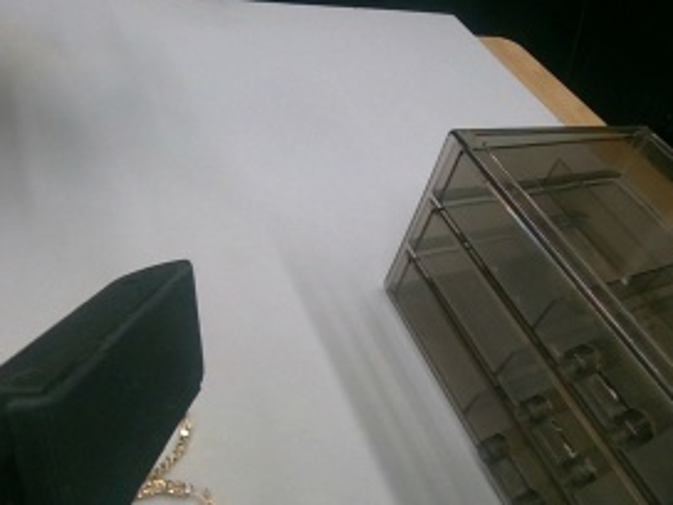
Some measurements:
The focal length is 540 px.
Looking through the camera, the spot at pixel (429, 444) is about 238 mm away.
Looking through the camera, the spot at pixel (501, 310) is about 213 mm away.
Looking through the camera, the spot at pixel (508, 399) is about 214 mm away.
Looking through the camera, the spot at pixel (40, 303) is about 245 mm away.
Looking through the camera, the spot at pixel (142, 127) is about 342 mm away.
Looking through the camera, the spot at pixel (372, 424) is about 238 mm away.
